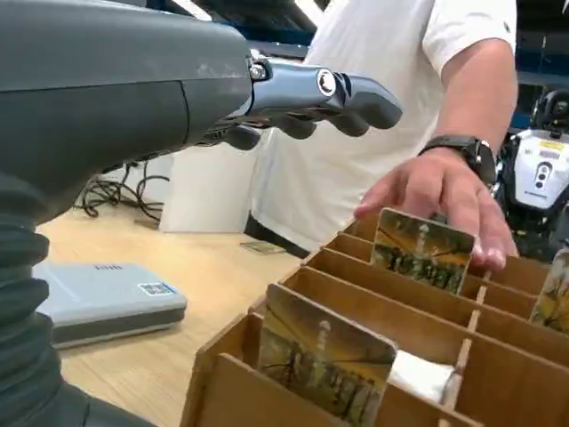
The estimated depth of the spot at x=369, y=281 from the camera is 236mm.
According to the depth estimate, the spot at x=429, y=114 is 676mm from the camera.
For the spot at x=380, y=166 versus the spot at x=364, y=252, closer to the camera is the spot at x=364, y=252.
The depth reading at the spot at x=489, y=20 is 530mm.
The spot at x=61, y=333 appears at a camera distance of 253mm.
